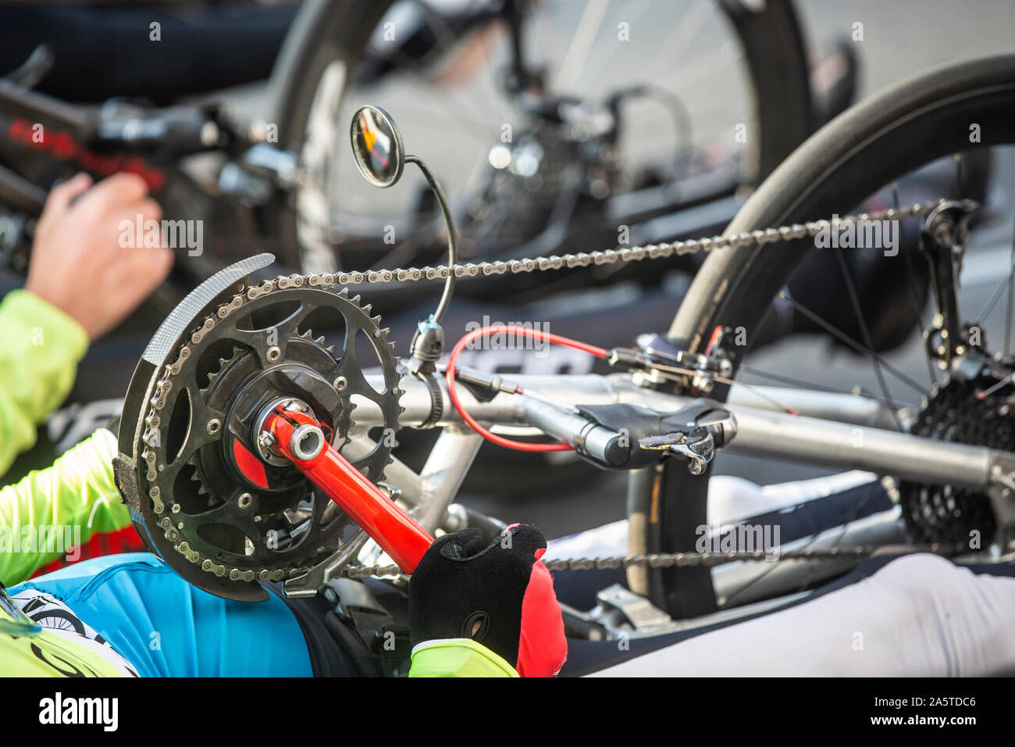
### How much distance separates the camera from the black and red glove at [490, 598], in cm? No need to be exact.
roughly 97 cm

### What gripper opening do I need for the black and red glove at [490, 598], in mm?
roughly 111 mm

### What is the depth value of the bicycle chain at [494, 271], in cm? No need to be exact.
roughly 110 cm

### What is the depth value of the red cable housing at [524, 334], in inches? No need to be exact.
roughly 45 in

